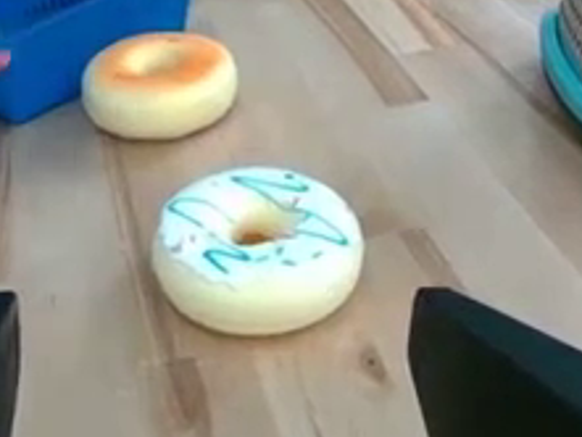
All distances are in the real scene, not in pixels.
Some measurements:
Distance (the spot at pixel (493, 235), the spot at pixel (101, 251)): 6 inches
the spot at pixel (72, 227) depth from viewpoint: 15 inches
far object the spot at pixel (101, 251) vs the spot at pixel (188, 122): the spot at pixel (188, 122)
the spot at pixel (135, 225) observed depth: 15 inches
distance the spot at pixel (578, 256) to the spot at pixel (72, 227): 8 inches
